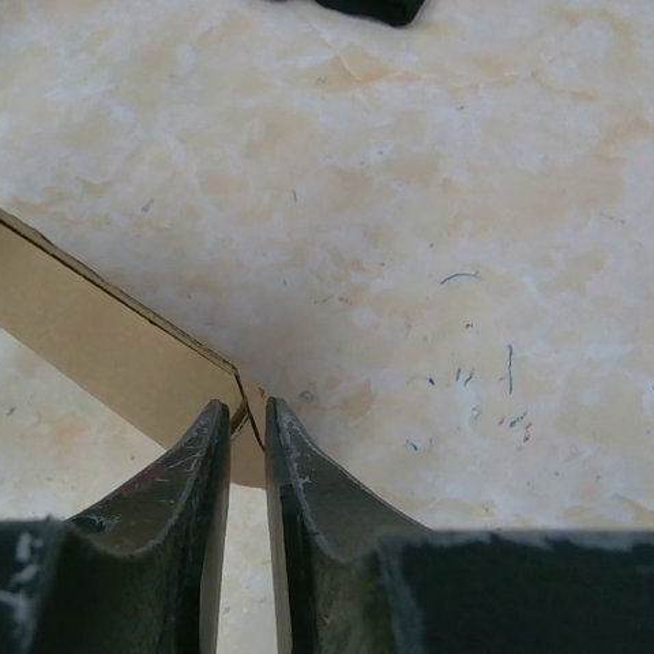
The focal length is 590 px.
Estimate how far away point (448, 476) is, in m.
0.283
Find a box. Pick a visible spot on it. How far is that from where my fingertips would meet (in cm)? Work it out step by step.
Where the fingertips would meet: pixel (247, 412), depth ≈ 14.9 cm
Box: pixel (153, 374), depth ≈ 18.2 cm
Forward = object depth − fingertip depth = 18.2 − 14.9 = 3.3 cm
Right of the fingertips ≈ -3.0 cm
Down from the fingertips ≈ -0.7 cm
Total distance = √(forward² + right² + down²) = √(3.3² + (-3.0)² + (-0.7)²) = 4.5 cm
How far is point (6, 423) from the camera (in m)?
0.333
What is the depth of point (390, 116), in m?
0.351
